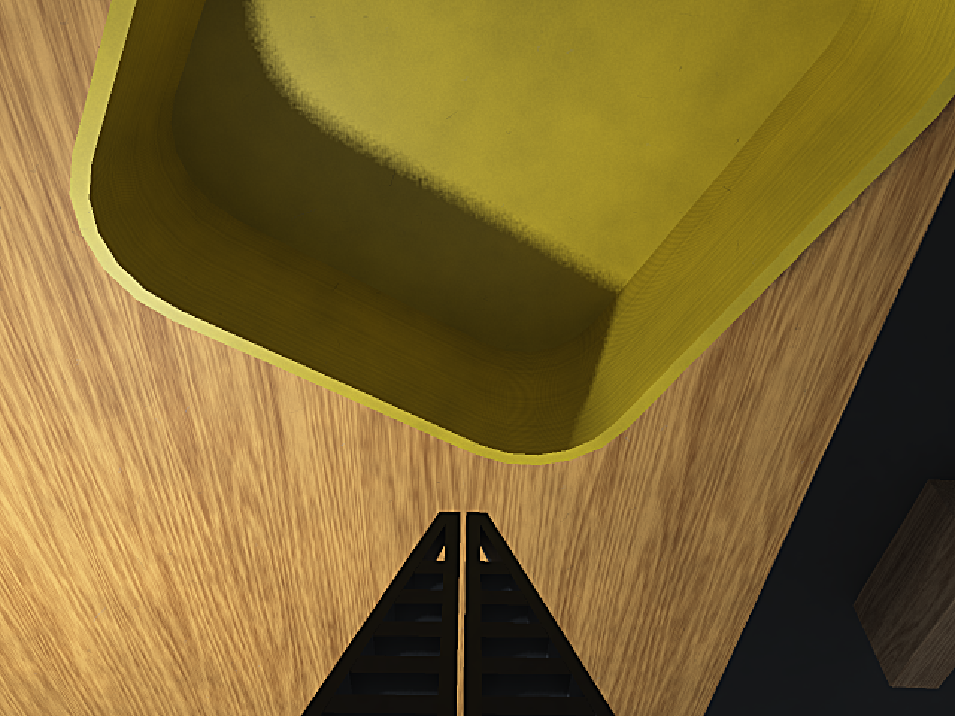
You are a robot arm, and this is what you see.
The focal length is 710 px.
Work out how far the gripper fingertips are from the bin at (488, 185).
A. 38.6 centimetres
B. 25.7 centimetres
Answer:
B
What's the camera depth reading for the spot at (890, 203)?
A. 19.5 centimetres
B. 35.1 centimetres
Answer:
B
How far apart are the jaw tips and the spot at (57, 38)?
A. 31.7 centimetres
B. 15.1 centimetres
Answer:
A
what sideways move puts the gripper in line with the spot at (890, 203)?
A. right 20.7 centimetres
B. left 20.7 centimetres
Answer:
A
Is the spot at (306, 282) sitting left or right of the fingertips?
A. left
B. right
Answer:
A
